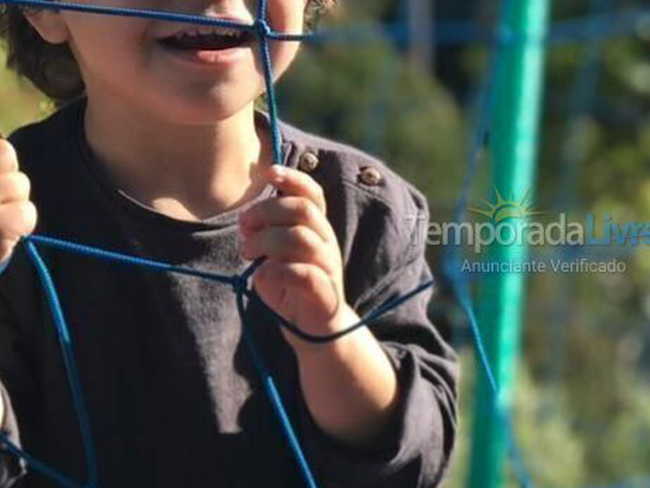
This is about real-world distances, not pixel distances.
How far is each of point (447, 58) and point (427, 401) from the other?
8.32 meters

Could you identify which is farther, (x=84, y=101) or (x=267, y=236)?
(x=84, y=101)

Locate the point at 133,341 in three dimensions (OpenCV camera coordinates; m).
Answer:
(-0.15, 0.08, 1.50)

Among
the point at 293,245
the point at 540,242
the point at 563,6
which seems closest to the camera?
the point at 293,245

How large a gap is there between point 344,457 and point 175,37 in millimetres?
345

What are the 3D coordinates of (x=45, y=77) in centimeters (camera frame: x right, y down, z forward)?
(-25, -15, 172)

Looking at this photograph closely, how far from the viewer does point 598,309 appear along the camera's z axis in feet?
20.1

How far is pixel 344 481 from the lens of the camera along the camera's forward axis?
4.79ft

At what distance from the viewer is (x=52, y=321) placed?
4.99ft

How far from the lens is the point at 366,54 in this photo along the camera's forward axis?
6596 millimetres

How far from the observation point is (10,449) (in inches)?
56.5

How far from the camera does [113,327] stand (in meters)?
1.50

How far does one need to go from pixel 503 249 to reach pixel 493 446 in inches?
17.3

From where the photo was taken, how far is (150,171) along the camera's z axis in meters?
1.53

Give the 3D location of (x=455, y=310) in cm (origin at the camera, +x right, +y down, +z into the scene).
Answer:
(29, 15, 417)

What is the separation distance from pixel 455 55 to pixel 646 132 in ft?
6.63

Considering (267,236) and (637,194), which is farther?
(637,194)

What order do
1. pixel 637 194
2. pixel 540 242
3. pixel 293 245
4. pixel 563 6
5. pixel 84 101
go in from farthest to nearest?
pixel 563 6, pixel 637 194, pixel 540 242, pixel 84 101, pixel 293 245

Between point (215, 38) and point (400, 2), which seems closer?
point (215, 38)

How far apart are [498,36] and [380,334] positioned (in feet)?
5.91

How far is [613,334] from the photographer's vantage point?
236 inches

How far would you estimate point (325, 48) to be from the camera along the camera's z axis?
21.6 feet

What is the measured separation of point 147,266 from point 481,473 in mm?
2561
